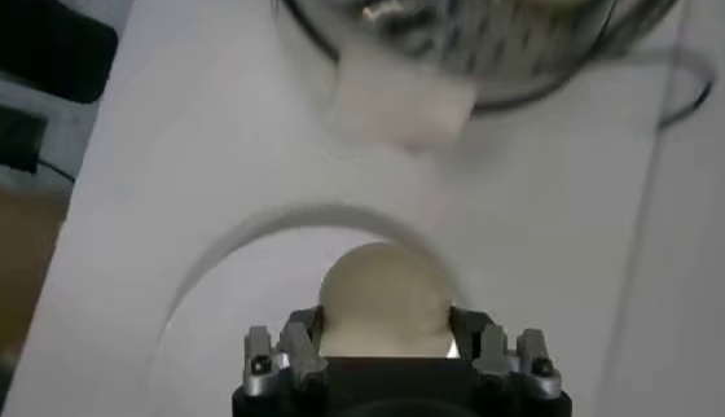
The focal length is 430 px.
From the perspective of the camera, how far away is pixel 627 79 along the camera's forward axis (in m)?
0.518

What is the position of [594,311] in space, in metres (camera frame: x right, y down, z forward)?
(0.278, 0.123, 0.498)

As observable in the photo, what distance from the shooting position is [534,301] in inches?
19.17

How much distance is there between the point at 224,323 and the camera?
0.418m

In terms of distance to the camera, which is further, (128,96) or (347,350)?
(128,96)

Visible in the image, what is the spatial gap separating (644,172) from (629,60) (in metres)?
0.141

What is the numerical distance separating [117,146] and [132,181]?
3.8 cm

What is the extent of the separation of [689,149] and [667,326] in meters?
0.224

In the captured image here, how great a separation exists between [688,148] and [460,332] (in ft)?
1.621

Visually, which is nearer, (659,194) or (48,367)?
(48,367)

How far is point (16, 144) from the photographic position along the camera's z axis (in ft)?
2.874

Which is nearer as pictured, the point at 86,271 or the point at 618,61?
the point at 86,271

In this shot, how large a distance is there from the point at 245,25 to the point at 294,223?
0.213 metres

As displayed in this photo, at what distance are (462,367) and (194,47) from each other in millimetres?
416

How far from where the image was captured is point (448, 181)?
475 mm

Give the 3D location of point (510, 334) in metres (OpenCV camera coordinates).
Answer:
(0.170, 0.145, 0.482)

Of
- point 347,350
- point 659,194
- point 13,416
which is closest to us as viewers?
point 347,350

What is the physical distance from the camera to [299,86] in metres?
0.451

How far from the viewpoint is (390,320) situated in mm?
222

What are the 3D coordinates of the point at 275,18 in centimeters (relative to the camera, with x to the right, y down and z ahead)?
(-9.2, -20.0, 45.1)

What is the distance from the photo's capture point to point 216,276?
16.19 inches

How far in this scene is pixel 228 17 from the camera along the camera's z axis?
44.5 centimetres

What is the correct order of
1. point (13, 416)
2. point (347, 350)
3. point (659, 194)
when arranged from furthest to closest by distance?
1. point (659, 194)
2. point (13, 416)
3. point (347, 350)
